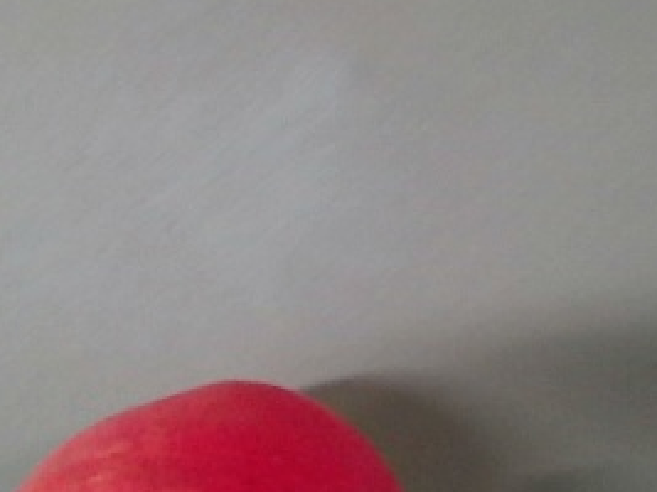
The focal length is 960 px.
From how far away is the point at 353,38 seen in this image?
0.674ft

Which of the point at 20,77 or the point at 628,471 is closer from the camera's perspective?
the point at 628,471

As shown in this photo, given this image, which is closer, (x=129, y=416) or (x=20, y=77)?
(x=129, y=416)

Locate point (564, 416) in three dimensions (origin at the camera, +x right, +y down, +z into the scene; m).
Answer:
(0.047, 0.034, 0.198)

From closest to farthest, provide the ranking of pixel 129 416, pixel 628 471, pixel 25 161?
pixel 129 416 → pixel 628 471 → pixel 25 161

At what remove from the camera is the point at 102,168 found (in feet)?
0.71

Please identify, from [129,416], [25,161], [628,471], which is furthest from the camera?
[25,161]

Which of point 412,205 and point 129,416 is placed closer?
point 129,416

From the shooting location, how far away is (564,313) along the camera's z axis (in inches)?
7.81

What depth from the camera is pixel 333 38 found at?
20.6 centimetres

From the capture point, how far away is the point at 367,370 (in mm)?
205

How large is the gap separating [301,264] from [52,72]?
2.92 inches

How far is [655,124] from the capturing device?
0.20m

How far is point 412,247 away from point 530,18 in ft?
0.18

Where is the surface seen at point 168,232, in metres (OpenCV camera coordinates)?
(-0.036, -0.003, 0.212)

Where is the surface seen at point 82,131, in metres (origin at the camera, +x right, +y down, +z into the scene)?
(-0.057, -0.027, 0.216)

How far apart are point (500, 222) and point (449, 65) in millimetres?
35

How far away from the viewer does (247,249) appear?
0.687 ft

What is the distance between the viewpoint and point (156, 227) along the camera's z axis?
0.21m

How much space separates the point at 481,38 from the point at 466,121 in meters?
0.02

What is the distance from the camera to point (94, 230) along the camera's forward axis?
0.707ft

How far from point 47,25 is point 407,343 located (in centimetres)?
11.0

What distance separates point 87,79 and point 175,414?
0.10m
